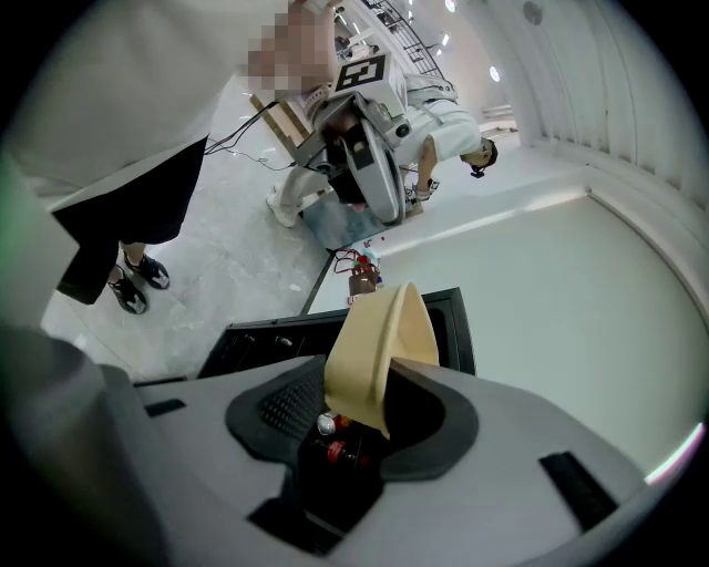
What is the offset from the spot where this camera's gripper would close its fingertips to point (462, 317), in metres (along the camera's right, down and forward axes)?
(0.167, 0.003, 0.114)

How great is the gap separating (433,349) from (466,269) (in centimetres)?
100.7

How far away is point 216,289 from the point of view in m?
0.78

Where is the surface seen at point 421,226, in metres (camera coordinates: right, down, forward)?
(0.557, -0.445, 1.301)

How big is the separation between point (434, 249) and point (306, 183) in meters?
1.08

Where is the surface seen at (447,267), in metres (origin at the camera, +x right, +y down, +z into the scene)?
(0.630, -0.085, 1.052)

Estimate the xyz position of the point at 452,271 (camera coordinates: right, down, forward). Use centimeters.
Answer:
(64.2, -5.2, 100.3)

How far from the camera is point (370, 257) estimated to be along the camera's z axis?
56.31 inches

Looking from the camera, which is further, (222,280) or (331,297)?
(331,297)

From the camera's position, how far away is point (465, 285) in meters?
0.88

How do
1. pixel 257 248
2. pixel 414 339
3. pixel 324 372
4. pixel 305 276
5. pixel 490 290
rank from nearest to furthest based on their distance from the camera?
1. pixel 324 372
2. pixel 414 339
3. pixel 490 290
4. pixel 257 248
5. pixel 305 276

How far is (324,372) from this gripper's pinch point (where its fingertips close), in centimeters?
2.0

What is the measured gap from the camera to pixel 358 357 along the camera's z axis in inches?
4.07

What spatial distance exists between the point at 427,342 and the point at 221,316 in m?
1.03

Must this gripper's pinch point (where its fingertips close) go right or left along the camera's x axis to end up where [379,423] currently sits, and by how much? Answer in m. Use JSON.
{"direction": "right", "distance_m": 0.022}

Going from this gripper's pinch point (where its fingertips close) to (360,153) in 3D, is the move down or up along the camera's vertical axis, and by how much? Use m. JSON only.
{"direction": "up", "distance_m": 0.172}

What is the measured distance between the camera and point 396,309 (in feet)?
0.37

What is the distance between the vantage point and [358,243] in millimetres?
1564

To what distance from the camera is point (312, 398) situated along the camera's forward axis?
0.304 feet

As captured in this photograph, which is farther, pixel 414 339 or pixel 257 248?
pixel 257 248

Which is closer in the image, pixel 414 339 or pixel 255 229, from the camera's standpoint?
pixel 414 339

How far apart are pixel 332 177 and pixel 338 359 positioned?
218mm

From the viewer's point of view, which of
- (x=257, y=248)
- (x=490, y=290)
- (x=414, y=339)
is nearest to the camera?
(x=414, y=339)

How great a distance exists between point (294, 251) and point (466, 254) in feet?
4.36

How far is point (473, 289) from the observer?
832mm

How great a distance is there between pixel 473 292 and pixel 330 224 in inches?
49.56

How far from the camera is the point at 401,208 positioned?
15.9cm
